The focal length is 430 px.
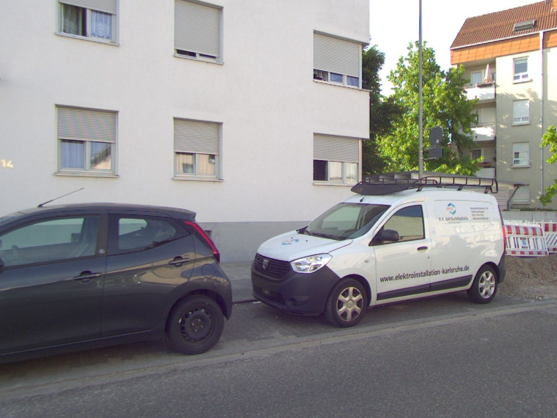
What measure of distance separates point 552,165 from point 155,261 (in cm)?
2998

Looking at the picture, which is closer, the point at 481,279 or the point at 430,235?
the point at 430,235

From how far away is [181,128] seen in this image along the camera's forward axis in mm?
10144

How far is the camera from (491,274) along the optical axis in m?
6.89

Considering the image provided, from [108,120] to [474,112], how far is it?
23.7 m

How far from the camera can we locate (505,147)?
28.6 metres

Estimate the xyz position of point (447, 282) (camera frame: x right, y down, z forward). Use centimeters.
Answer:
(256, 107, 639)

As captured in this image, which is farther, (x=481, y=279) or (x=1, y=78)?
(x=1, y=78)

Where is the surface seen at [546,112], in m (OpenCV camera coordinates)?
(17.57, -6.08, 27.21)

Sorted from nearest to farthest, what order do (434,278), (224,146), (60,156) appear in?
(434,278), (60,156), (224,146)

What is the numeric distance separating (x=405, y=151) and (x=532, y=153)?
29.5 ft

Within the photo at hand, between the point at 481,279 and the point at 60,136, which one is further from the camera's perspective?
the point at 60,136

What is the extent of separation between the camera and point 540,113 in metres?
27.4

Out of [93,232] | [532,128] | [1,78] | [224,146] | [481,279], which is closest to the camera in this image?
[93,232]

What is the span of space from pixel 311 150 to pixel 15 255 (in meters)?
9.01

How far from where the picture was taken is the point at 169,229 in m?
4.55

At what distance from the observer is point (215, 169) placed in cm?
1053

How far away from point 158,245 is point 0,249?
50.0 inches

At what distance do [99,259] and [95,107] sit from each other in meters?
6.32

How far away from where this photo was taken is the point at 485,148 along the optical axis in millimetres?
30546

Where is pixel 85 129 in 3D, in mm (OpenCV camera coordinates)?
(-4060, -1609, 9137)

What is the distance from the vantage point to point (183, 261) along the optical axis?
4283 millimetres

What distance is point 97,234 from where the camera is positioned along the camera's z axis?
3.99 metres
